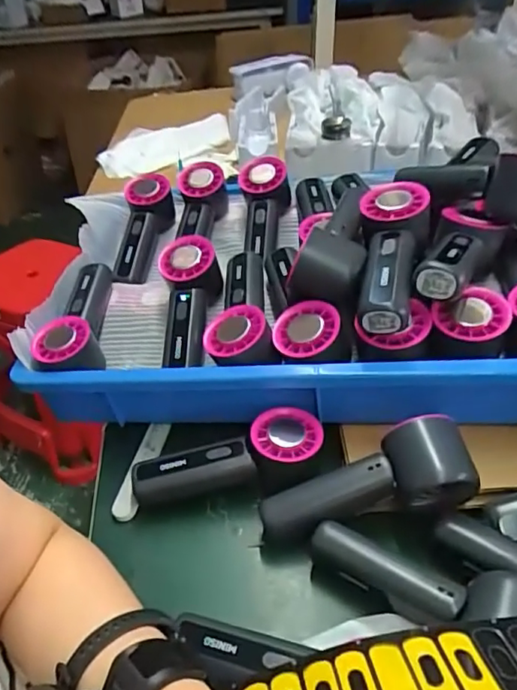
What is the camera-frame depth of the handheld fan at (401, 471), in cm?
41.4
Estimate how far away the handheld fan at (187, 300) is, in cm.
54.6
